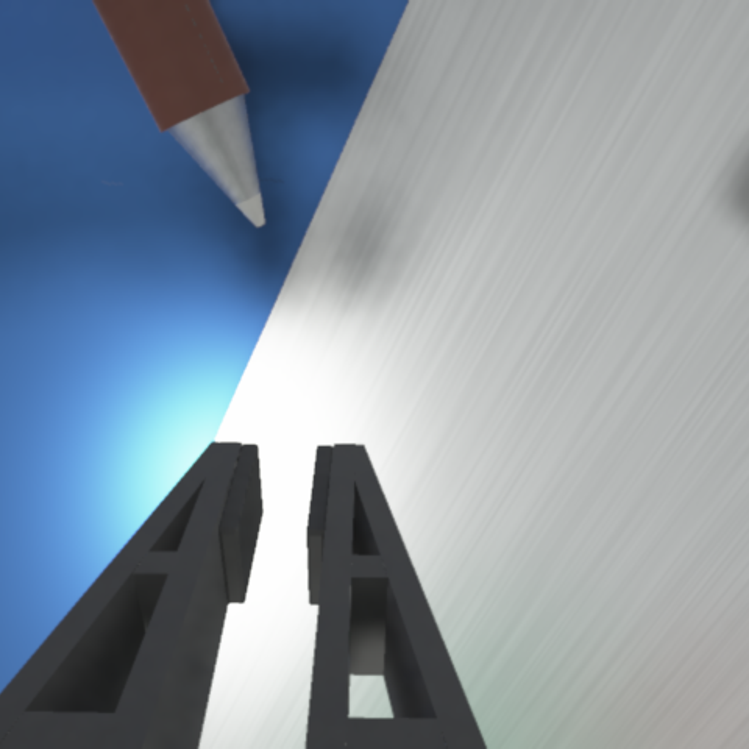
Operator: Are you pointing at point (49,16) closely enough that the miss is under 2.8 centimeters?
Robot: no
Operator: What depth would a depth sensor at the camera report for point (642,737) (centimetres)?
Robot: 17.5 centimeters
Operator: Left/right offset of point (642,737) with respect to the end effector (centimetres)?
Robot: 8.3 centimeters right
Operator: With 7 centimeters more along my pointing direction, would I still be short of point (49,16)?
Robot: no
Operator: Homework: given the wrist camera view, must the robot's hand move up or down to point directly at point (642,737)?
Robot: down
